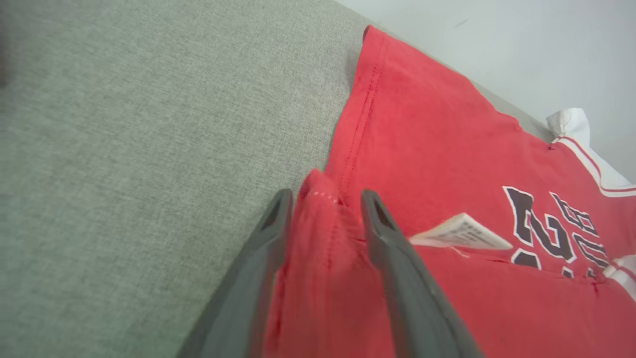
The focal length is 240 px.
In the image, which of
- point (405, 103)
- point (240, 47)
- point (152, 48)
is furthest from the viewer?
point (405, 103)

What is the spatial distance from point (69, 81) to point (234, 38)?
0.090 metres

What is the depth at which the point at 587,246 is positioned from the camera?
0.690ft

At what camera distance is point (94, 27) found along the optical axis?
0.120 metres

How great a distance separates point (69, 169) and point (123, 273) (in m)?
0.048

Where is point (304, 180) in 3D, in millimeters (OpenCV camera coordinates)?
(-7, -5, 125)

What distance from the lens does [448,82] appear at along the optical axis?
0.206 m

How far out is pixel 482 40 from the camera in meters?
0.410

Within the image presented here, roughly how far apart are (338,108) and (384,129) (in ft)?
0.111

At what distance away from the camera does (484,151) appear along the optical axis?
20.0 centimetres

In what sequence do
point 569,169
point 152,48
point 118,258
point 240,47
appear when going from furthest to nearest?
point 569,169 → point 240,47 → point 152,48 → point 118,258

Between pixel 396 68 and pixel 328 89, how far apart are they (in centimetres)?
5.7

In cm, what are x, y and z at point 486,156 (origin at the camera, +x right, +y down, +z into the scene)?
(13.9, -2.7, 19.9)

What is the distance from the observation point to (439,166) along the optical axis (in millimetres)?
169

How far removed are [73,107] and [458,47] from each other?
0.533m

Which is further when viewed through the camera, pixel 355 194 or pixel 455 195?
pixel 455 195

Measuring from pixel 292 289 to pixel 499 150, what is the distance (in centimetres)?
21.7

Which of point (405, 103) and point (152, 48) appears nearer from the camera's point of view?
point (152, 48)

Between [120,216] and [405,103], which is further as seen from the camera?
[405,103]

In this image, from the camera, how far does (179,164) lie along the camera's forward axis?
0.108 metres

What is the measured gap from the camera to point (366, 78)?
0.563 feet

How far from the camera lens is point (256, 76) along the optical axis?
0.143m

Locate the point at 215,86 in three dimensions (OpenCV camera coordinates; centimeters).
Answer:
(-5.7, -5.6, 13.1)
